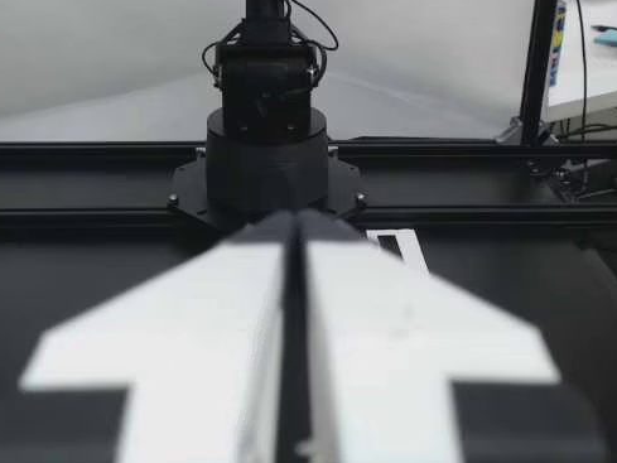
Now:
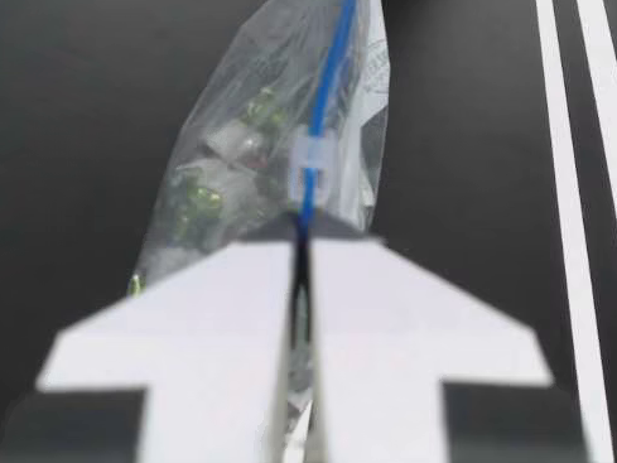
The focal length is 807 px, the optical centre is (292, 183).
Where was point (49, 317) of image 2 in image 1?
out of view
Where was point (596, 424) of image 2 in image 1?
out of view
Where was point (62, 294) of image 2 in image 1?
out of view
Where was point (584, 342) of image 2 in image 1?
out of view
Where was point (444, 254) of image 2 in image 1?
out of view
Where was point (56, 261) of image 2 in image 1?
out of view
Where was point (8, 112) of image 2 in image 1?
out of view
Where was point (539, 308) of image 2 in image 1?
out of view
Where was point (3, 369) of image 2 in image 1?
out of view
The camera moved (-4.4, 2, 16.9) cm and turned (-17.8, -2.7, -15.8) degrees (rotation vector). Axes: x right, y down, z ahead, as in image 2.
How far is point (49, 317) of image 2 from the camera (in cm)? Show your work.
Match in image 1: out of view, so can't triangulate
Estimated depth ~ 27.9 cm
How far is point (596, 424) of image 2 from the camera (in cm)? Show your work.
Match in image 1: out of view, so can't triangulate
Estimated depth ~ 29.0 cm
